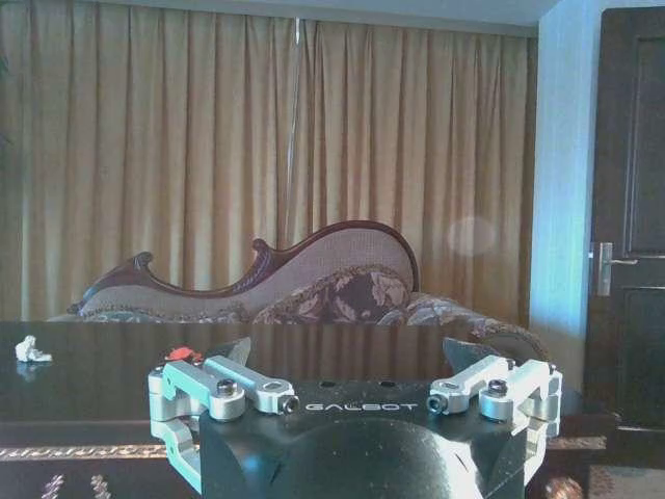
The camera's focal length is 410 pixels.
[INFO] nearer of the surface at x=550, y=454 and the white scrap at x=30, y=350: surface at x=550, y=454
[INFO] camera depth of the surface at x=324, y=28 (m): 2.56
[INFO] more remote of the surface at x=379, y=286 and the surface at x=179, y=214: surface at x=179, y=214
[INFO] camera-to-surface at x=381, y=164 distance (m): 2.63
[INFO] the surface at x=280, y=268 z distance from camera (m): 2.04
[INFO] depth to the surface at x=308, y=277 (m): 1.97
